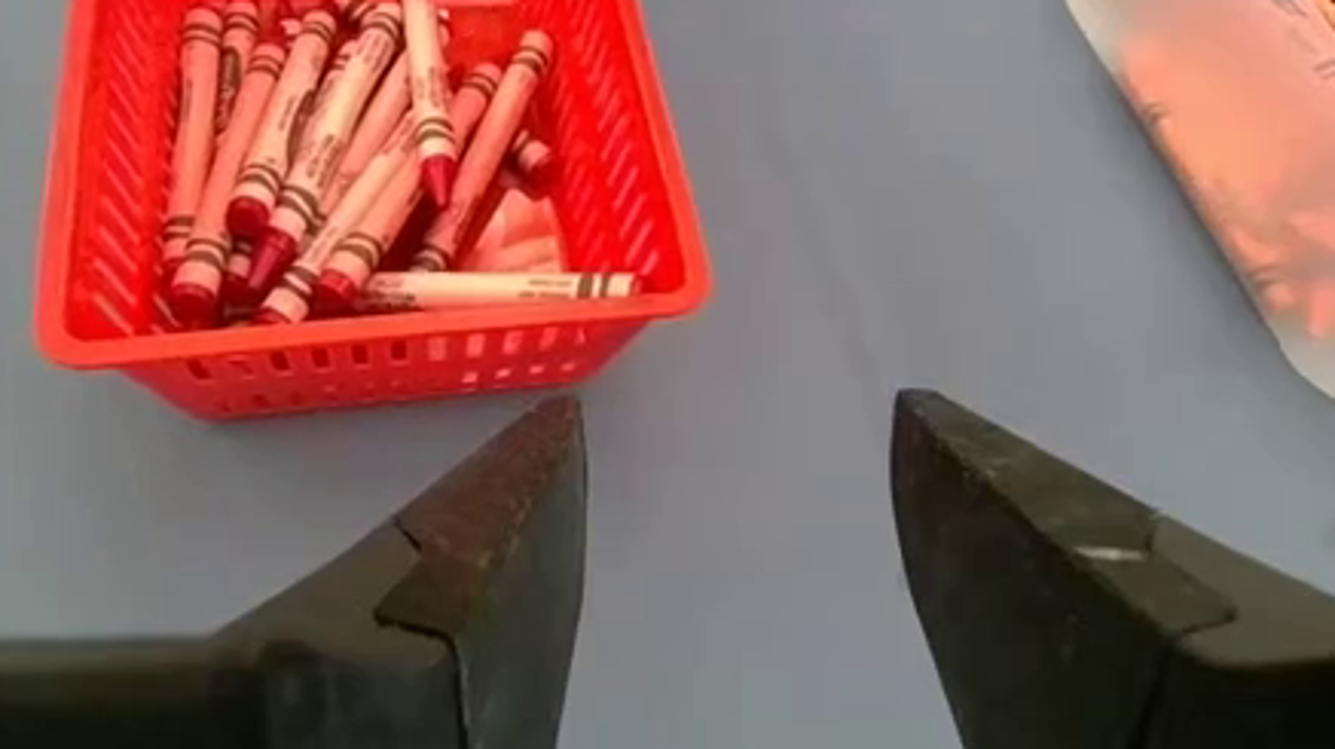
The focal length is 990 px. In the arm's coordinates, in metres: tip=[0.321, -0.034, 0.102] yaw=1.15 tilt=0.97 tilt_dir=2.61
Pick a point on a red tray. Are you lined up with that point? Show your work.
Red tray: at (371, 90)
Where the gripper would land, going straight down: (611, 689)
Offset right in the image ~ -0.064 m
Offset up in the image ~ 0.127 m
Image right, in the arm's axes = (cos(yaw), sin(yaw)) = (cos(1.15), sin(1.15)) = (0.408, 0.913)
Image up, in the arm's axes = (-sin(yaw), cos(yaw)) = (-0.913, 0.408)
Move = offset right * image right + offset up * image up = -0.064 * (0.408, 0.913) + 0.127 * (-0.913, 0.408) = (-0.142, -0.007) m
New position = tip + move = (0.321, -0.034) + (-0.142, -0.007) = (0.179, -0.041) m
Length of the move = sqrt((-0.142)**2 + (-0.007)**2) = 0.142 m
Lined up (within 0.02 m)? 0.142 >= 0.02, so no
